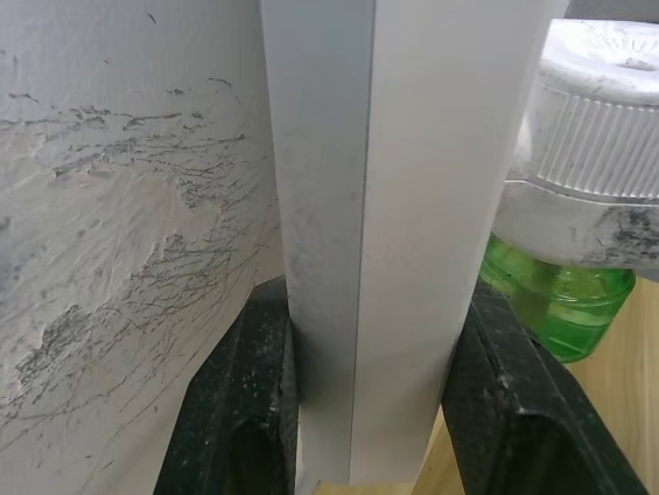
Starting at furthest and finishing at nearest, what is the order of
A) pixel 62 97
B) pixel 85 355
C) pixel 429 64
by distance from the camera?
1. pixel 85 355
2. pixel 62 97
3. pixel 429 64

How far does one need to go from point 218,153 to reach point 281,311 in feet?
0.157

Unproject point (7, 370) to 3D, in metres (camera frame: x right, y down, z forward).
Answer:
(-0.058, 0.022, 0.083)

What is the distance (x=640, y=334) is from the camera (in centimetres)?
44.1

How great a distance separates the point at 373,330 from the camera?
0.222 ft

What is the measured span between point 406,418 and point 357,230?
0.041 m

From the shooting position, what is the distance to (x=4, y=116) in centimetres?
6.6

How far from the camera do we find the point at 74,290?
0.287 feet

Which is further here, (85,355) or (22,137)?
(85,355)

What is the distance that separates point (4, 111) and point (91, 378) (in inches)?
2.36

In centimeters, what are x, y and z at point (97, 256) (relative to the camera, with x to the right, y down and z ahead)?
(-4.5, 0.2, 8.9)

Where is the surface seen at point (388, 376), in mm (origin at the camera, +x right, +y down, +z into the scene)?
(9, 20, 73)

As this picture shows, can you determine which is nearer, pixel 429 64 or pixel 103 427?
pixel 429 64

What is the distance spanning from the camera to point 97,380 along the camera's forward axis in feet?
0.337

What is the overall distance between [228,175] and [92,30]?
0.149ft

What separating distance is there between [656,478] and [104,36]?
0.404 metres

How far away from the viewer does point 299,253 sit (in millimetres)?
62

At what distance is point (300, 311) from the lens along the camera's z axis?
0.068m

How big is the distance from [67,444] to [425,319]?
8.7 cm

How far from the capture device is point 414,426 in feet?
0.275

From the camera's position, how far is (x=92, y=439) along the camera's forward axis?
109 millimetres

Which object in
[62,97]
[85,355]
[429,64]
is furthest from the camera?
[85,355]

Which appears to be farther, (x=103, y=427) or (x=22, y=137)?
(x=103, y=427)
